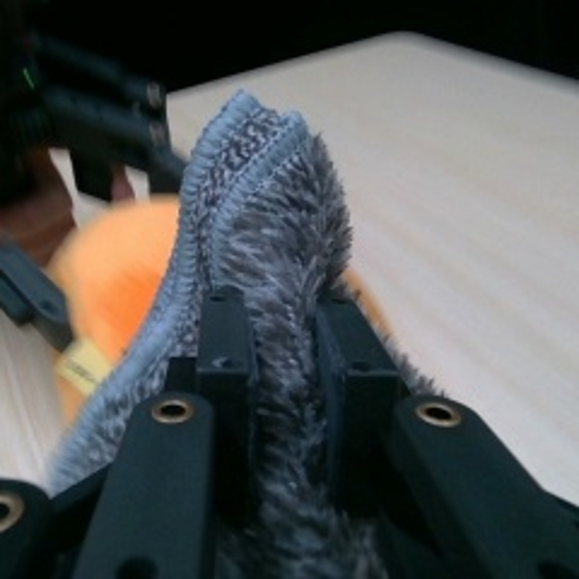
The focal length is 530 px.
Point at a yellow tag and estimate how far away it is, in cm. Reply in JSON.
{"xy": [80, 367], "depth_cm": 13.9}
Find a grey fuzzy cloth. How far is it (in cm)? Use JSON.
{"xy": [261, 242], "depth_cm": 9.3}
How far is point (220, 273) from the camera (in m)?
0.095
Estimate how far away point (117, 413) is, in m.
0.093
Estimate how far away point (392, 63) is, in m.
0.555
